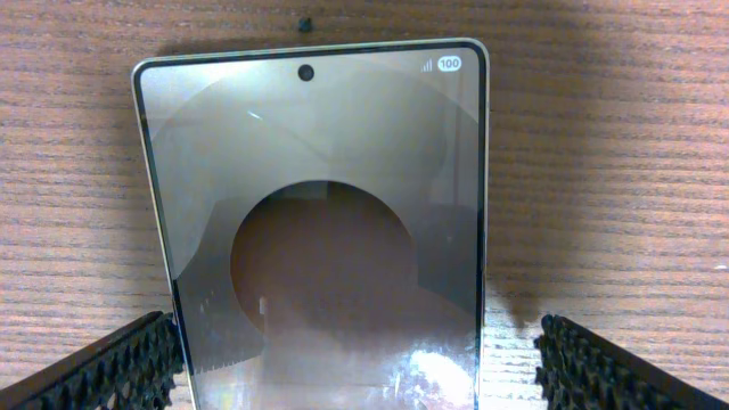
What's the distance from my viewpoint to pixel <381, 128>? Measure in millimeters. Tell me briefly.
Answer: Somewhere near 83 mm.
I'd like the distance from the camera to pixel <70, 351>. Measure in millimeters. Tell me briefly.
Answer: It's roughly 105 mm from the lens.
Is pixel <629, 59> nearer than 40 mm to the camera or not?
Answer: no
